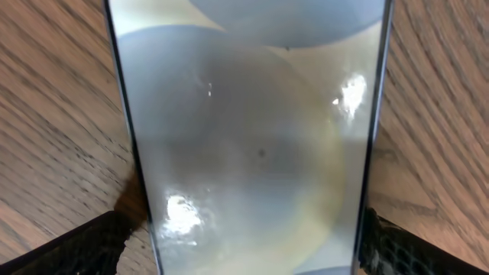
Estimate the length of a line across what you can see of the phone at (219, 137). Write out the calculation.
True size ≈ 8.5 cm
Edge pixels: (131, 137), (374, 137)
Size in the image = 374 - 131 = 243 px
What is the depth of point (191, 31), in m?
0.075
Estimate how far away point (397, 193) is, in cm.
9.4
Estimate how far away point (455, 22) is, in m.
0.075
